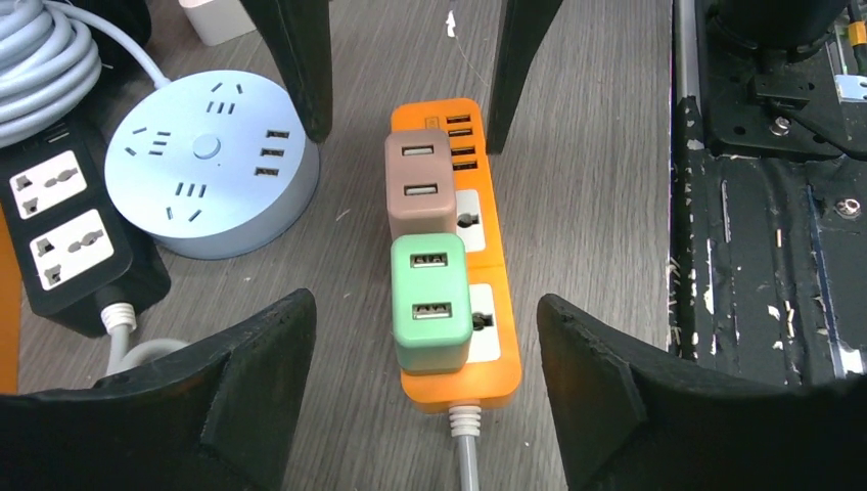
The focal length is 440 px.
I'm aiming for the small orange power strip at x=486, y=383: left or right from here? Right
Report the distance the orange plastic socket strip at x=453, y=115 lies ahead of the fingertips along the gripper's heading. 125 millimeters
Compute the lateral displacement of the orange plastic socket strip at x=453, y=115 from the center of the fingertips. 13 millimeters to the right
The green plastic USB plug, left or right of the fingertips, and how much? 2 millimeters to the right
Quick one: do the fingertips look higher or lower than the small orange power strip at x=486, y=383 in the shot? Higher
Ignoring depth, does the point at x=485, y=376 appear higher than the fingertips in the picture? No
